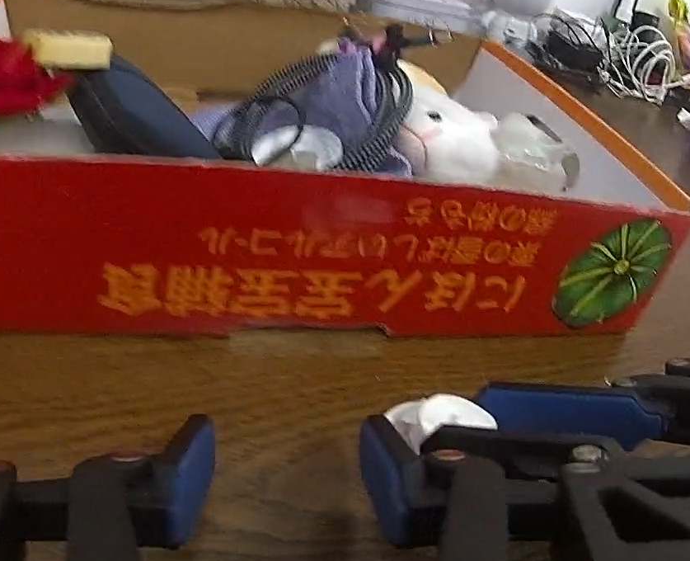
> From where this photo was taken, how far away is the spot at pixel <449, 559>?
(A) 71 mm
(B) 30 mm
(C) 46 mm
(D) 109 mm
A
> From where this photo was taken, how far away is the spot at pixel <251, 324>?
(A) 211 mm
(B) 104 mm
A
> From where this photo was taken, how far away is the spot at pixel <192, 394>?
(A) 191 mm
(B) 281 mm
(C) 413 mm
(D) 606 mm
A
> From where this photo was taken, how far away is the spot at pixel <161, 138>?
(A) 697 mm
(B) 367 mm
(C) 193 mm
C
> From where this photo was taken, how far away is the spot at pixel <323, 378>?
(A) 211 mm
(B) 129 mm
A
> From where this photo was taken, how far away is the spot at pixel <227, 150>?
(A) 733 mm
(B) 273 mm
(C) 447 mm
B
